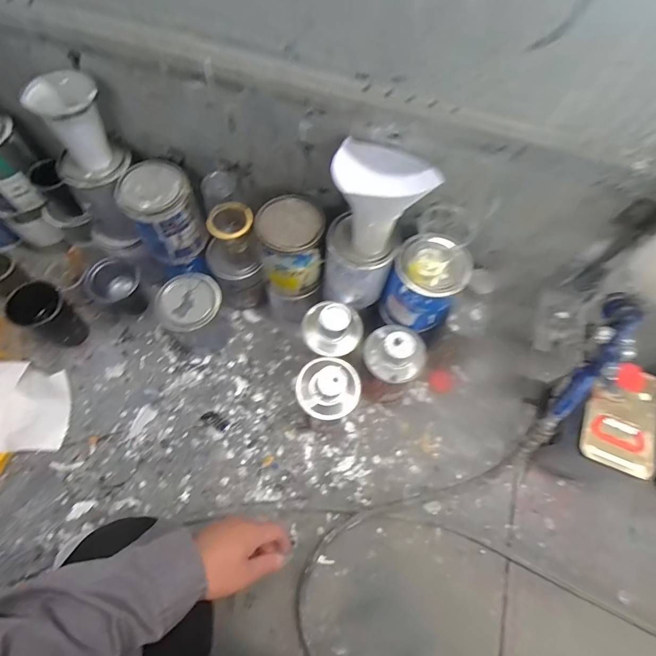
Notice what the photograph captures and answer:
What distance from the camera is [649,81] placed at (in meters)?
0.36

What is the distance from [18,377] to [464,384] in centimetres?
82.0

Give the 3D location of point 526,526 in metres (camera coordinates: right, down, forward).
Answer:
(0.352, 0.352, 0.685)

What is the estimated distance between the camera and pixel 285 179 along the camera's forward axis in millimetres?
608

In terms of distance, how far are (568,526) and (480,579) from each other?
0.622 ft

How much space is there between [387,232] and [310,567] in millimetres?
535

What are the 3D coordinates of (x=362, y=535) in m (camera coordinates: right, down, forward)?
(0.058, 0.353, 0.659)

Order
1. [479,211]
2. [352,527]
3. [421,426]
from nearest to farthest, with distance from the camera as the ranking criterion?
[479,211]
[352,527]
[421,426]

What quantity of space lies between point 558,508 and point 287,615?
0.51 meters

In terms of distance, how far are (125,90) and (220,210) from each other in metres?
0.20

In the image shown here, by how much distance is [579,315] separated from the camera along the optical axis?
60.3 cm

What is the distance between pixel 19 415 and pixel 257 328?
0.43 m

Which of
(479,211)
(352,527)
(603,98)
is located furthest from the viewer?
(352,527)

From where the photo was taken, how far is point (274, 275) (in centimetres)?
62.6

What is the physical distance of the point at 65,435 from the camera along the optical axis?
701 mm

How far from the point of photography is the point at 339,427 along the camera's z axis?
0.73m

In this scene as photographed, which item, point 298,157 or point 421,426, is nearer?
point 298,157

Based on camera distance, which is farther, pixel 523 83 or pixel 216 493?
pixel 216 493

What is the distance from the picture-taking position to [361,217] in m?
0.52

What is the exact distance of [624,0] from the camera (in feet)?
1.05

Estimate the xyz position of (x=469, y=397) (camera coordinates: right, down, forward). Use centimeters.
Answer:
(27.5, 13.6, 75.1)

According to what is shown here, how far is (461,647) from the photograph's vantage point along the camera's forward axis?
624 mm
